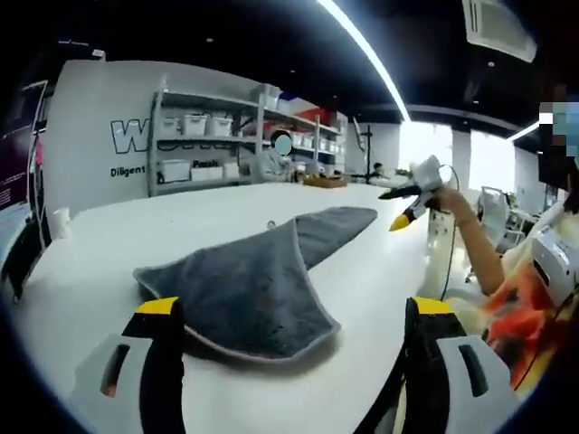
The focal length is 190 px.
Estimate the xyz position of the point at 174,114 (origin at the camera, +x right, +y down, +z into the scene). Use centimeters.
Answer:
(-167.2, -144.5, 203.4)

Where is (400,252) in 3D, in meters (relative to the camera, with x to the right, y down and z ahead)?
(0.235, 0.078, 0.370)

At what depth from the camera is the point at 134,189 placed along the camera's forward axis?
6.234 ft

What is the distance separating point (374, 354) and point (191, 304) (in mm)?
205

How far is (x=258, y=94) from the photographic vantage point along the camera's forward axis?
264.2 centimetres

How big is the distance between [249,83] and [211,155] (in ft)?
5.14

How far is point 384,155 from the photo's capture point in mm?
5254

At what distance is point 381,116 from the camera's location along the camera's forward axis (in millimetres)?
4795

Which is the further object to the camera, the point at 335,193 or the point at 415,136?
the point at 415,136

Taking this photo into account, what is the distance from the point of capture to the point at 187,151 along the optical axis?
2.42 metres

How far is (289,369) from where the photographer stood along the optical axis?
0.13 meters

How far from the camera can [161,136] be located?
1.63m

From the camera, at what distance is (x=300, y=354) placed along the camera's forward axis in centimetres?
13.2

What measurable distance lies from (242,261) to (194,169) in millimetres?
2351

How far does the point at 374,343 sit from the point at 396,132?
6277 millimetres

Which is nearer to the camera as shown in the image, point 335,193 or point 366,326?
point 366,326

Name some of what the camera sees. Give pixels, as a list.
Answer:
- white wall (99,136)
- bright strip light (368,51)
- long white table (99,271)

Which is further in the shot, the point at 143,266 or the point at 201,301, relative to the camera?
the point at 143,266
